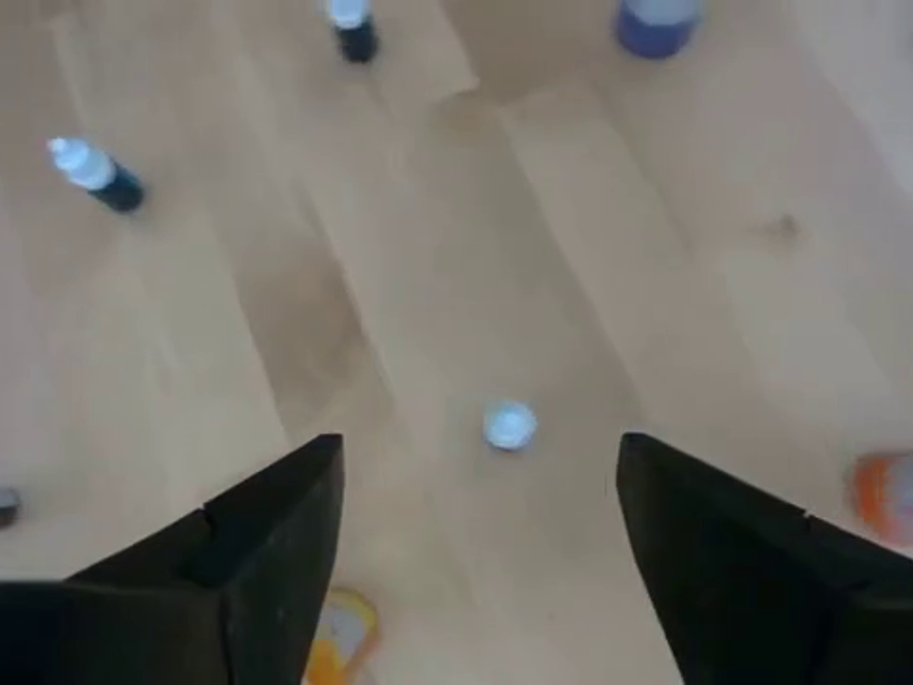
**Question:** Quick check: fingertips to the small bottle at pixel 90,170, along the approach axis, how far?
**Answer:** About 17.9 cm along the axis.

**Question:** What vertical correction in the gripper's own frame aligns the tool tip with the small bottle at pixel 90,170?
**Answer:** Go 3.7 cm up.

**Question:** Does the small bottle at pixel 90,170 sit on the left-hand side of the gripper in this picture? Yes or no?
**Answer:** yes

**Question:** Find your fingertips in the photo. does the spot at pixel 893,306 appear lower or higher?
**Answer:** The spot at pixel 893,306 is higher in the photo.

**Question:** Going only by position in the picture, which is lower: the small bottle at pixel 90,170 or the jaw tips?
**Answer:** In the picture, the jaw tips appear lower than the small bottle at pixel 90,170.

